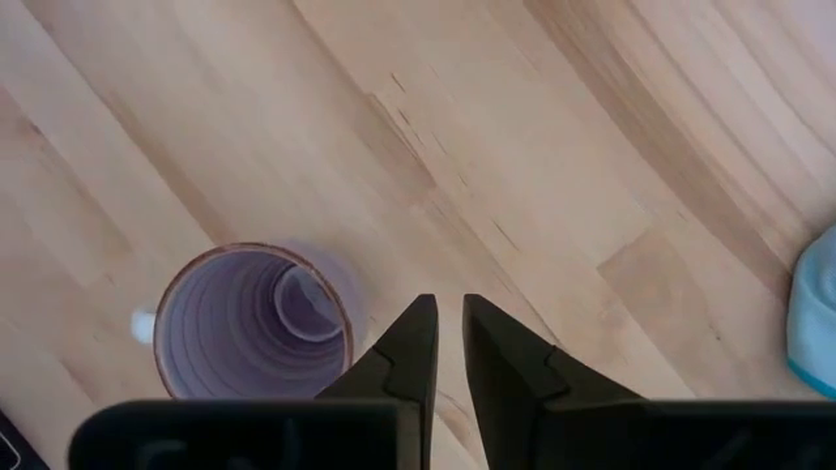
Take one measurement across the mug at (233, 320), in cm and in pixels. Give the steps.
Actual size ≈ 15.9 cm
Edges: (132, 323), (364, 318)
Size in the image = √((364 − 132)² + (323 − 318)²) = 232 px
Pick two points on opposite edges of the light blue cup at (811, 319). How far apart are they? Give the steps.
Actual size ≈ 8.7 cm
Edges: (811, 244), (811, 387)
Size in the image = 387 − 244 = 143 px
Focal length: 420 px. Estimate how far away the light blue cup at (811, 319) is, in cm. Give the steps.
Depth = focal length × actual size ÷ size in the image = 420 × 8.7 ÷ 143 = 25.6 cm
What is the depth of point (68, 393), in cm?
28.9
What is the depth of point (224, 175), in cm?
27.8
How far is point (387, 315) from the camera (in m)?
0.278
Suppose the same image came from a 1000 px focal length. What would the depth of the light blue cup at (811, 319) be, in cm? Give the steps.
Depth = focal length × actual size ÷ size in the image = 1000 × 8.7 ÷ 143 = 60.8 cm
